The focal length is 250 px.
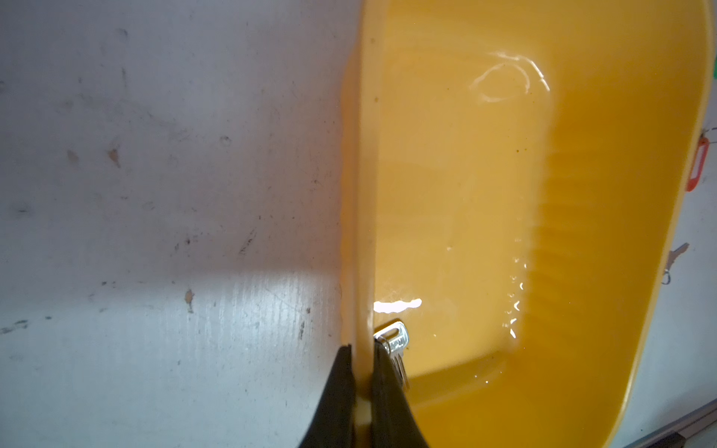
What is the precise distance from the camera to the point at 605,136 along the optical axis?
14.1cm

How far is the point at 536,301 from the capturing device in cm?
17.9

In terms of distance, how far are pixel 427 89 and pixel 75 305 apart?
179 mm

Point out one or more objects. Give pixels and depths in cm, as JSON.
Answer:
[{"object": "glossy yellow plastic tray", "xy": [504, 77], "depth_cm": 14.1}, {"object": "white counter", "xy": [155, 174], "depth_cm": 10.2}]

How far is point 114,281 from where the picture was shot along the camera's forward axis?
10.4cm

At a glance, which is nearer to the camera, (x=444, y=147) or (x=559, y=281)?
(x=444, y=147)

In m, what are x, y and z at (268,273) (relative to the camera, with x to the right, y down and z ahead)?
(-0.045, 0.025, 0.125)

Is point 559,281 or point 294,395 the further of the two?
point 559,281

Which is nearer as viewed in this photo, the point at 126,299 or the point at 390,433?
the point at 390,433

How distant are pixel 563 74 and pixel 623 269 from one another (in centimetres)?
11.0

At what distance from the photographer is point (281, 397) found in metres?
0.14

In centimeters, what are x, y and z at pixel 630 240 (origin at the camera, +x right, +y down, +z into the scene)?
(15.0, 1.1, 13.8)

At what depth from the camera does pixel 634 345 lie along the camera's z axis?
14.0cm

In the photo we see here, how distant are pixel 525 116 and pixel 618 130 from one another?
0.05 m

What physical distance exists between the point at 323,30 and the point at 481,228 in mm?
133

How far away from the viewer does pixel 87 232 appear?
0.322 feet

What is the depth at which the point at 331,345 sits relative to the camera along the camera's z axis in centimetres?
14.5

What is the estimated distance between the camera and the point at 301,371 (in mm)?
142
